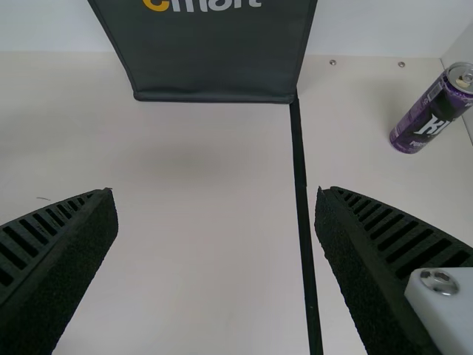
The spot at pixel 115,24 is 152 millimetres above the table.
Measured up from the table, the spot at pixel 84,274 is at 338 millimetres.
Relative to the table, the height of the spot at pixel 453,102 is 135 millimetres.
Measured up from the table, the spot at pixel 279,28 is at 152 millimetres.
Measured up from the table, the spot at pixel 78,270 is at 342 millimetres.
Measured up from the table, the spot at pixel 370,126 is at 0 millimetres.
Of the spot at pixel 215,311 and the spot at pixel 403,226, the spot at pixel 403,226 is higher.
